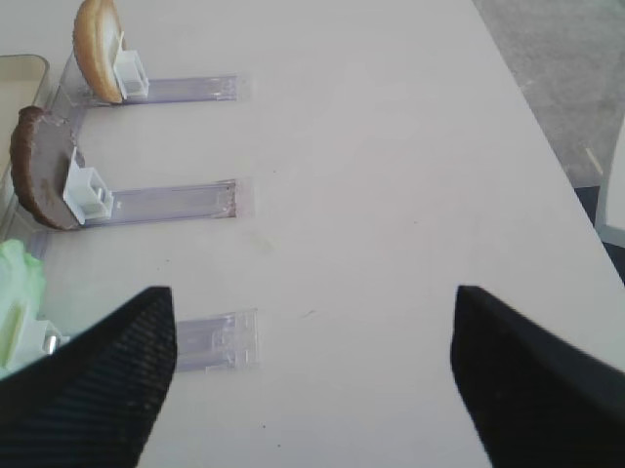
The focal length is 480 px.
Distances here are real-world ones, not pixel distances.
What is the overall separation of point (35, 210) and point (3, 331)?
85mm

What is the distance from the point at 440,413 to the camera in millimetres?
303

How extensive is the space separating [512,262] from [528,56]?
1.618 meters

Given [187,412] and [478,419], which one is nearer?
[478,419]

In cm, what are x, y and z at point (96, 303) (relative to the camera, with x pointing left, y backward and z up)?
(15.7, -34.4, -6.1)

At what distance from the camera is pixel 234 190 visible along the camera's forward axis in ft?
1.344

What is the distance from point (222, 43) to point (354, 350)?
0.382m

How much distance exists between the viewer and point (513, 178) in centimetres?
42.1

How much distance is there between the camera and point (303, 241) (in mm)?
379

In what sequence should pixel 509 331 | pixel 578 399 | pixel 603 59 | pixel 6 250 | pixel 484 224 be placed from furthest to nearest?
pixel 603 59 > pixel 484 224 > pixel 6 250 > pixel 509 331 > pixel 578 399

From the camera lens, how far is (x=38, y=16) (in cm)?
56.9

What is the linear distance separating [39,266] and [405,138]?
31.8cm

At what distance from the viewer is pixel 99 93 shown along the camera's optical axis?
0.437 meters

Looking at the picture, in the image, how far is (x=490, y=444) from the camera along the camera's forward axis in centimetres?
10.2

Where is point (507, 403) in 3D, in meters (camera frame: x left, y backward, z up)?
(-0.037, -0.093, -0.036)

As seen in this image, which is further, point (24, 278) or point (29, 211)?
point (29, 211)

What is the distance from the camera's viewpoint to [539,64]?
1700 millimetres

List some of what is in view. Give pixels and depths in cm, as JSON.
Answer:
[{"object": "lettuce leaf", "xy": [20, 282], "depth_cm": 29.5}]
